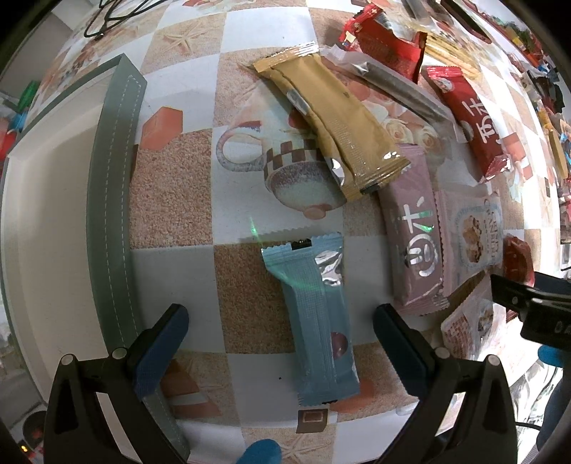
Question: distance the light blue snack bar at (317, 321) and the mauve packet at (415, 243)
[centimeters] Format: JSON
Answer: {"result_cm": 5.7}

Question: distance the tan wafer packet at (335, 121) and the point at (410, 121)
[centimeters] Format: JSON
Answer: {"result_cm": 5.0}

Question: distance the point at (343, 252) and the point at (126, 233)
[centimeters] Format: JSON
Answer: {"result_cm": 11.4}

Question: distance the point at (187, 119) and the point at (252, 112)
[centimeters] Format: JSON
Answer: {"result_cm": 3.5}

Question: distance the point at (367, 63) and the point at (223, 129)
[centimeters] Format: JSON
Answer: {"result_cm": 8.5}

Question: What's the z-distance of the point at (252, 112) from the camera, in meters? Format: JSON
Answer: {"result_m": 0.094}

